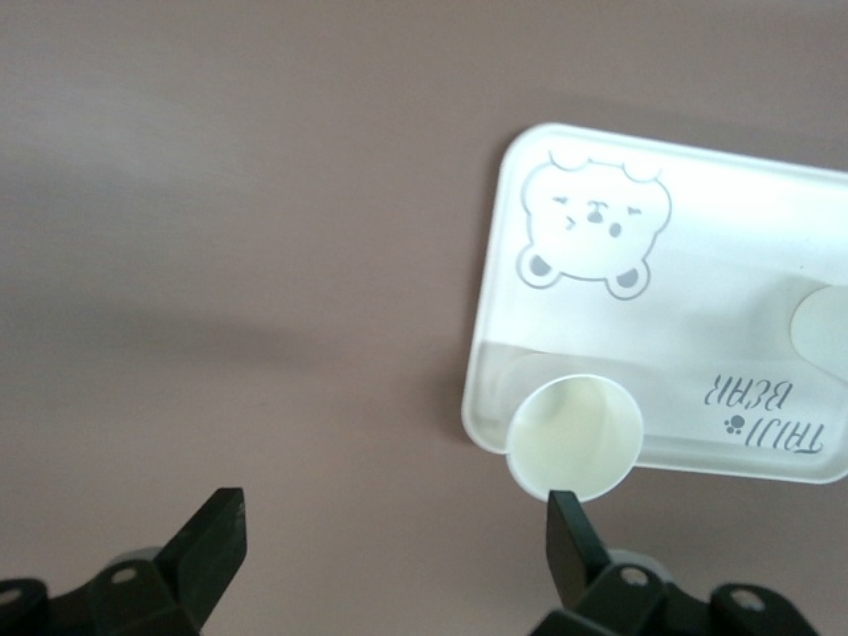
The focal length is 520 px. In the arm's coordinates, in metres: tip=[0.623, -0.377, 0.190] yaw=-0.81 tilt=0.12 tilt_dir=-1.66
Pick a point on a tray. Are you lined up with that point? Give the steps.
Tray: at (679, 272)
Going straight down, the gripper lands at: (391, 365)
Offset right in the picture ≈ 0.200 m
Offset up in the picture ≈ 0.059 m
Picture right, in the arm's axes = (cos(yaw), sin(yaw)) = (cos(-0.81), sin(-0.81)) = (0.689, -0.724)
Picture up, in the arm's axes = (-sin(yaw), cos(yaw)) = (0.724, 0.689)
Move = offset right × picture right + offset up × picture up = 0.200 × (0.689, -0.724) + 0.059 × (0.724, 0.689) = (0.181, -0.104) m
Goal = tip + move = (0.623, -0.377) + (0.181, -0.104) = (0.804, -0.481) m
Length of the move = √(0.181² + (-0.104)²) = 0.209 m
Lined up (within 0.02 m)? 0.209 ≥ 0.02, so no
